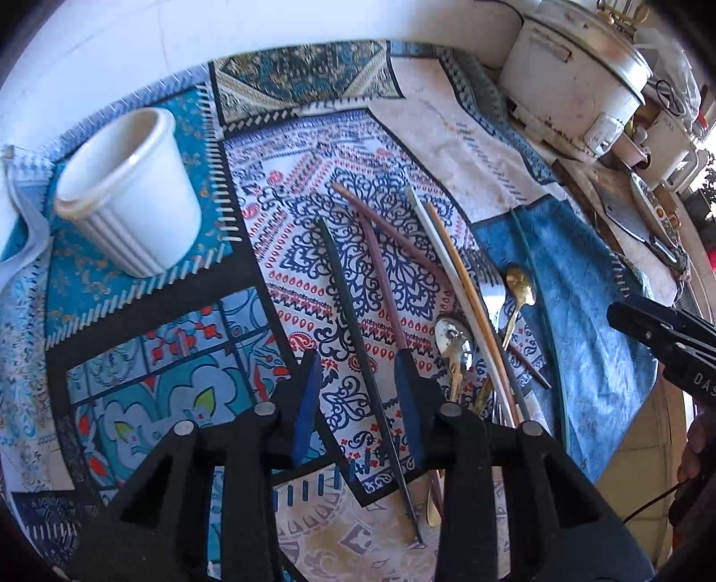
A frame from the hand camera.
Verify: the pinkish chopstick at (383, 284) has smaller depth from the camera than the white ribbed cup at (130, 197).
no
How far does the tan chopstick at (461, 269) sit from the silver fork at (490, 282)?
27mm
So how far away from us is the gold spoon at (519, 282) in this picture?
197mm
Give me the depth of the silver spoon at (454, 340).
171mm
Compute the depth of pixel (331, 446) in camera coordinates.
138mm
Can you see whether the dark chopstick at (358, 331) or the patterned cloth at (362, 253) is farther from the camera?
the patterned cloth
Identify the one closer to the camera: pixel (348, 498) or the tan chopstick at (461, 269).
pixel (348, 498)
